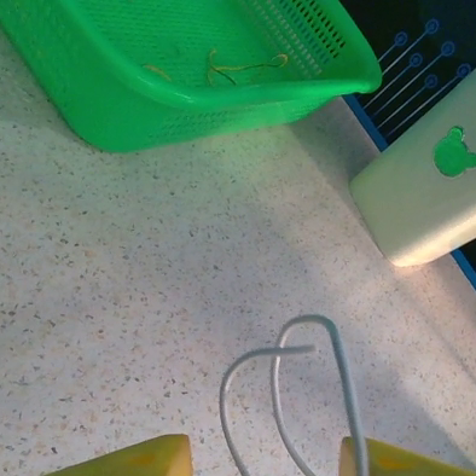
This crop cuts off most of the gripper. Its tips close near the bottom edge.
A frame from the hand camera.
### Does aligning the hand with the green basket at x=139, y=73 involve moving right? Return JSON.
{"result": false}

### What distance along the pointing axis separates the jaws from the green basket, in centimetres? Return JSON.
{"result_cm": 20.6}

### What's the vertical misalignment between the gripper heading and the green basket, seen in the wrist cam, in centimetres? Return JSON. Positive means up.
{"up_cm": 6.2}

